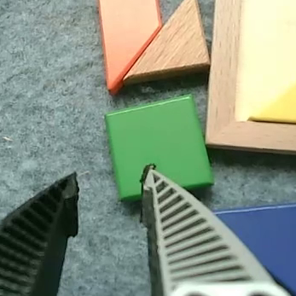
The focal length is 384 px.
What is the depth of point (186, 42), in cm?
15.2
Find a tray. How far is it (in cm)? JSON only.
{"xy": [229, 36], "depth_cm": 14.9}
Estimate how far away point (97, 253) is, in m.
0.150
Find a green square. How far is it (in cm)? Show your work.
Pixel: (157, 147)
Edge pixels: (111, 158), (204, 139)
Size in pixels = √((204 - 111)² + (158 - 139)²) = 95 px
Actual size ≈ 3.5 cm
Distance = focal length · actual size / size in pixels = 384 · 3.5 / 95 = 14.1 cm
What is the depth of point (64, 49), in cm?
17.5
